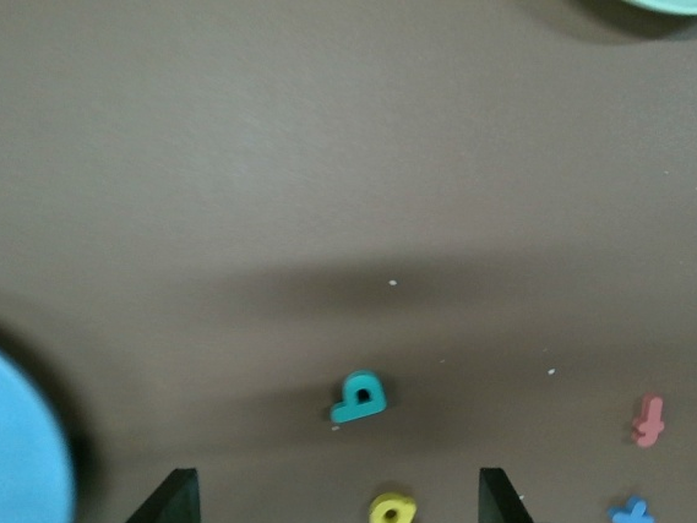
side offset the blue plate near <25, 477> (inches): left: 7.0
viewer distance to the blue plate near <25, 477> (inches): 10.1
